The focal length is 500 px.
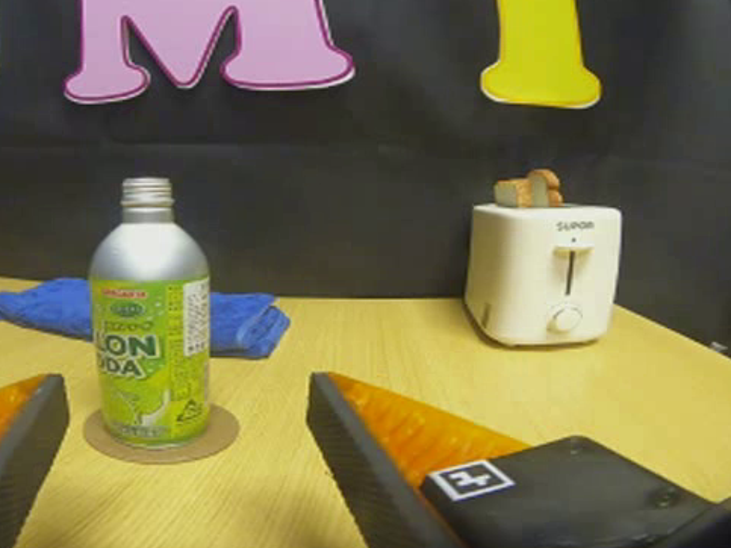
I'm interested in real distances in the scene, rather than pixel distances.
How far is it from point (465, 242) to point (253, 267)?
0.914 feet

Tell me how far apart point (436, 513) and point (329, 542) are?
14.1 centimetres

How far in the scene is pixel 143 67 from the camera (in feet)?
1.652

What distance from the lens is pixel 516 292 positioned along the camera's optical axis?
44.1 cm

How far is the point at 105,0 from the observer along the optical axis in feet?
1.522

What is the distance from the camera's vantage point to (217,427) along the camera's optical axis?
11.54 inches

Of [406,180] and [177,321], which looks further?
[406,180]

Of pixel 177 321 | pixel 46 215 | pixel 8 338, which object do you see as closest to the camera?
pixel 177 321

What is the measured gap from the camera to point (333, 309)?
0.595 m

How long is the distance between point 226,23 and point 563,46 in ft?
1.440

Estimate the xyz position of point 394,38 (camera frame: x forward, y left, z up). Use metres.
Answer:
(0.528, -0.055, 0.312)

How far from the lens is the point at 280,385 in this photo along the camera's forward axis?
0.376 metres

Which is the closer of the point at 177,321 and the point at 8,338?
the point at 177,321

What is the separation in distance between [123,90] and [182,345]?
17.92 inches

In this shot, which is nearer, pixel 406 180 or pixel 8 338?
pixel 8 338

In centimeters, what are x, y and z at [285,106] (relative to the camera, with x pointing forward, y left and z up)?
(54.4, 8.8, 22.5)

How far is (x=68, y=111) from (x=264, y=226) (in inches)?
12.43

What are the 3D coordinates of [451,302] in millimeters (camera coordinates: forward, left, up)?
(637, -116, -43)

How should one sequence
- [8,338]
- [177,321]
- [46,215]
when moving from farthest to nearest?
[46,215], [8,338], [177,321]

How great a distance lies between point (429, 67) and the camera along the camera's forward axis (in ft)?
1.780

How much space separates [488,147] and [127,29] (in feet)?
1.598

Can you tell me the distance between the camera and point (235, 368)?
0.402m

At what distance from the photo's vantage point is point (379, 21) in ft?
1.703
